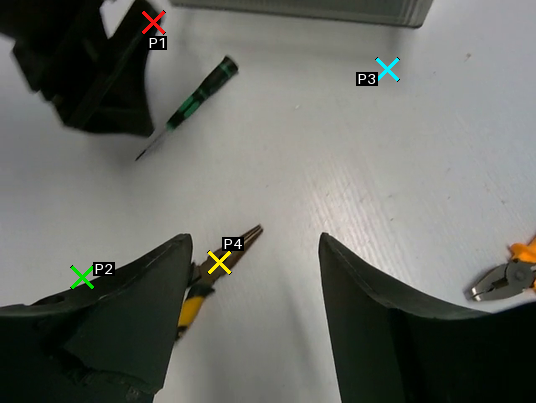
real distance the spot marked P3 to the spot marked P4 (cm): 26
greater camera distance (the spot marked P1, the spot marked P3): spot marked P3
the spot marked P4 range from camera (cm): 30
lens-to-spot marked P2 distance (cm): 32
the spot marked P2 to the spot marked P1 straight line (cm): 24
